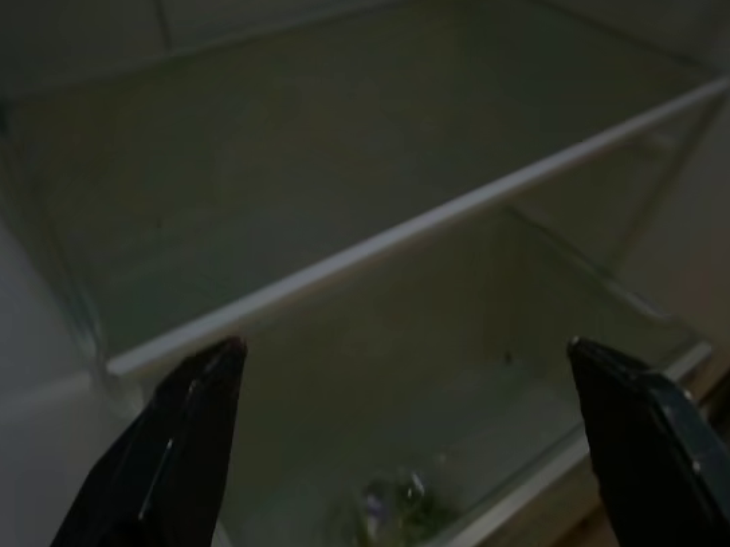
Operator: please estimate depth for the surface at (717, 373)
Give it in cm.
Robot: Roughly 47.7 cm from the viewpoint.
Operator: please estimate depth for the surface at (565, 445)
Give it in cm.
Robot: It's roughly 42.5 cm from the lens.
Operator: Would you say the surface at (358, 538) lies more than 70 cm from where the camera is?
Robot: No
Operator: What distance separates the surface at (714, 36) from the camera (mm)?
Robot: It's 368 mm away.
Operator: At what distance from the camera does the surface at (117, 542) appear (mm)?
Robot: It's roughly 63 mm from the lens.
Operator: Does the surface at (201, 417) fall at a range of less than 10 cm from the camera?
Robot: Yes
